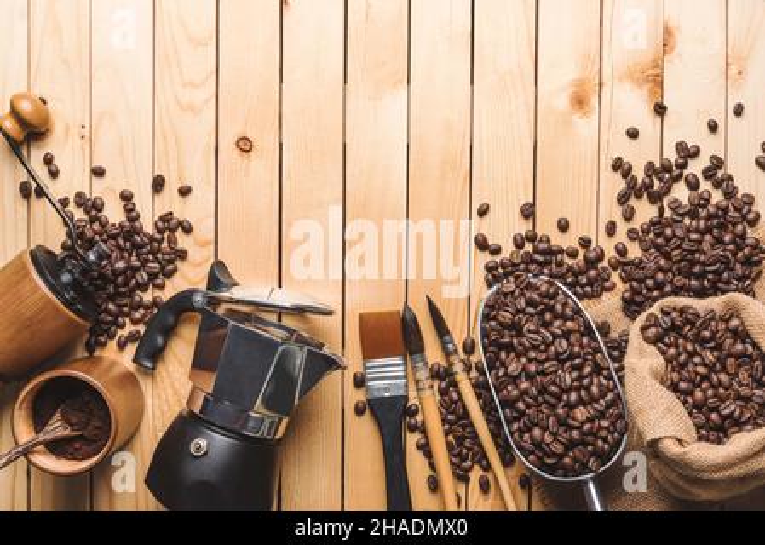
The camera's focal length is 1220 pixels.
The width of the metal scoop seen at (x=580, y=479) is 9.4 cm.
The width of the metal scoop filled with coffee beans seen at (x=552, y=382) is 9.4 cm.
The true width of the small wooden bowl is 7.8 cm.
